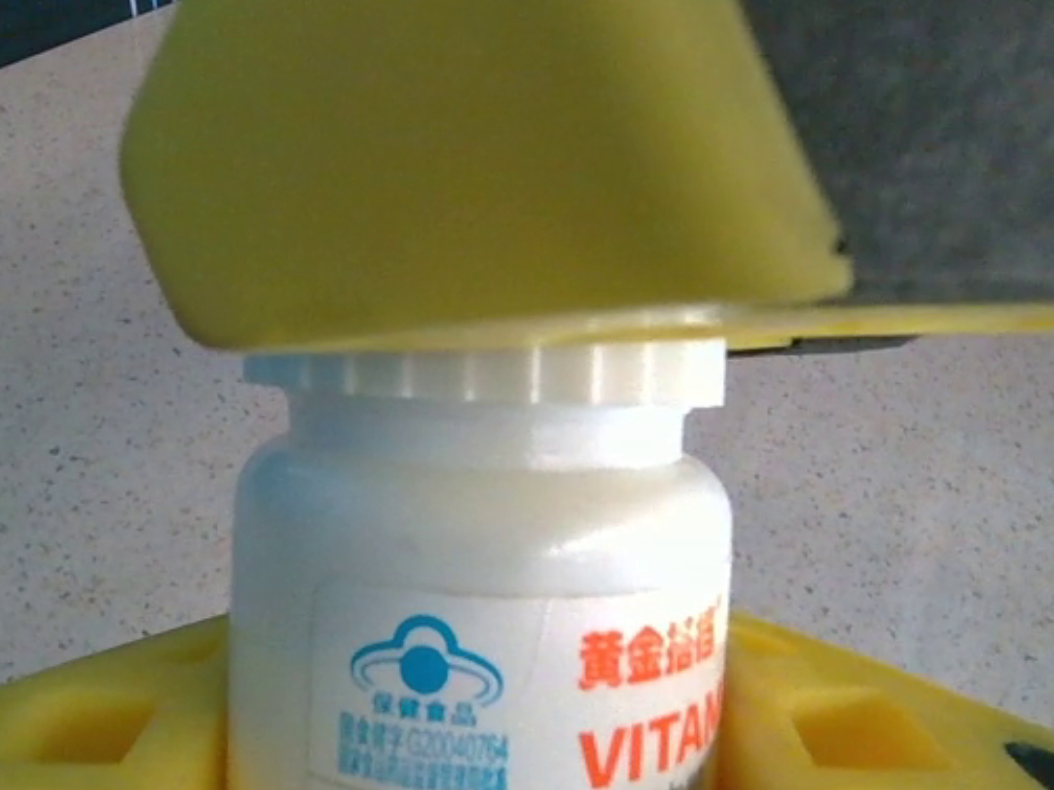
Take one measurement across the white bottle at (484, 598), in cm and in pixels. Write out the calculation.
True size ≈ 4.1 cm
Edges: (233, 598), (726, 598)
Size in the image = 726 - 233 = 493 px
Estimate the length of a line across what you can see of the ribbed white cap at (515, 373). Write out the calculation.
True size ≈ 4.0 cm
Edges: (245, 373), (724, 373)
Size in the image = 724 - 245 = 479 px
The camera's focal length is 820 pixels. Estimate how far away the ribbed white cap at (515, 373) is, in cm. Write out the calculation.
Depth = focal length × true size / size in the image = 820 × 4.0 / 479 = 6.8 cm
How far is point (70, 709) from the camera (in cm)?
7.0
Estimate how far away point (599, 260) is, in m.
0.033
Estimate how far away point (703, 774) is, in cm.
6.7
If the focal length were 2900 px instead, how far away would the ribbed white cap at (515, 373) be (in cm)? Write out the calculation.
Depth = focal length × true size / size in the image = 2900 × 4.0 / 479 = 24.2 cm
